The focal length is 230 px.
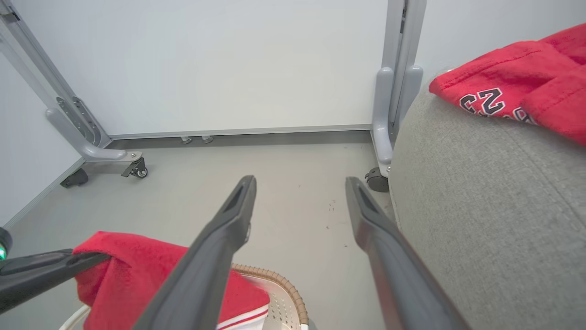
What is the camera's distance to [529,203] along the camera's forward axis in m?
0.141

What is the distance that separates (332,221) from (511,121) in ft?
1.244

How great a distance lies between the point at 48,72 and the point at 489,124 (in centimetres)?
103.5

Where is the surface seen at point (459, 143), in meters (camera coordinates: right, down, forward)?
(0.164, -0.021, 0.214)

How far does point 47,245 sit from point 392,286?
0.877 metres

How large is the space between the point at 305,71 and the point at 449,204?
18.60 inches

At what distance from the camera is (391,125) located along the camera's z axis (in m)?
0.610

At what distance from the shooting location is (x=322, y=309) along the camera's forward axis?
385 millimetres

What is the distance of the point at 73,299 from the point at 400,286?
0.686 m

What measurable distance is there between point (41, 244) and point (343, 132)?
0.934 metres

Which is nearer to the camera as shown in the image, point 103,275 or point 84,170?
point 103,275

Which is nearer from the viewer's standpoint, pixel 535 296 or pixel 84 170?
pixel 535 296

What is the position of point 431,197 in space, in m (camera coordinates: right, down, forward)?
(0.150, 0.035, 0.236)

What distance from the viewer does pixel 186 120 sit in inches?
28.54

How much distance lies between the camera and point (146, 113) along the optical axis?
729mm

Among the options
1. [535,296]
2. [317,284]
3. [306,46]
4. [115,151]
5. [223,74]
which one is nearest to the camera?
[535,296]

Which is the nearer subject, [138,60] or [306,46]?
[306,46]

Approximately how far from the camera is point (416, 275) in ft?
0.204

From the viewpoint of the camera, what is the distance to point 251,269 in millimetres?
302

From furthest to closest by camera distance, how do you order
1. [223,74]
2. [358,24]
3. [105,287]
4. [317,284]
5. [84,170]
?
[84,170]
[223,74]
[358,24]
[317,284]
[105,287]

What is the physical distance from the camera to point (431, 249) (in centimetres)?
22.7

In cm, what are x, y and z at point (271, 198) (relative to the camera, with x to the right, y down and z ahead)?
(-4.9, 8.8, 58.7)

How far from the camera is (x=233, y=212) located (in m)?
0.084
